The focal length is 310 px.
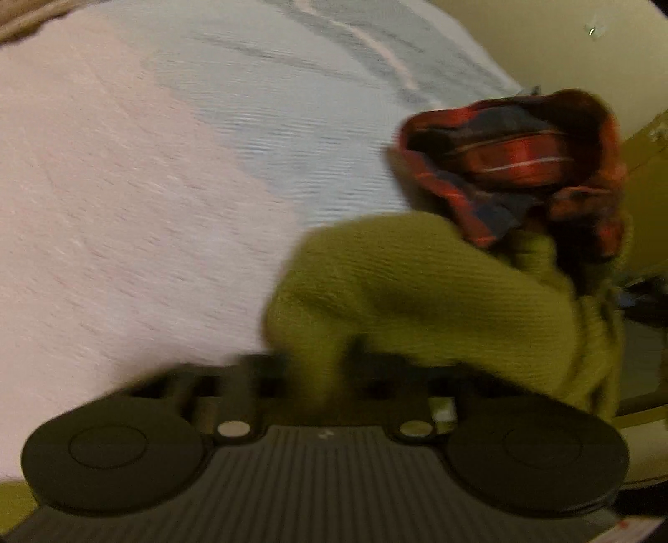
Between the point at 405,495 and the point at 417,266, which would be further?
the point at 417,266

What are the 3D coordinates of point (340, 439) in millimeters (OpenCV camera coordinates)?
(2, 35, 62)

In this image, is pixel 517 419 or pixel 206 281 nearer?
pixel 517 419

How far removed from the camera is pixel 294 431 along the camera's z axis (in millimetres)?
64

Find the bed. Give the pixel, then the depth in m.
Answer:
[125,188], 0.122 m

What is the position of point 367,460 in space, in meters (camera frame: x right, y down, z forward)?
(0.007, 0.037, 0.055)

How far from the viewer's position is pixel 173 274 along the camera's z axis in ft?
0.390

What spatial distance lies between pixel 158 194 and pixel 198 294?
5.3cm

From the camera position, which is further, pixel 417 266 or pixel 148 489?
pixel 417 266

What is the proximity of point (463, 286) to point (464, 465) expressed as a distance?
8.1 cm

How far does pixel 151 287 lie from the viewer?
11.4 centimetres

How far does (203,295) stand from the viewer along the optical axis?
4.80 inches

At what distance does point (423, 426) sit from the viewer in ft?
0.208

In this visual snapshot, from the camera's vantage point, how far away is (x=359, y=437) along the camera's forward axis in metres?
0.062

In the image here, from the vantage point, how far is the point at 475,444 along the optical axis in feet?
0.182

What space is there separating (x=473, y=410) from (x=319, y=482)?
41mm

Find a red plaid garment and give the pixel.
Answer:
(522,167)

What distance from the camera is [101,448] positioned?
46 mm
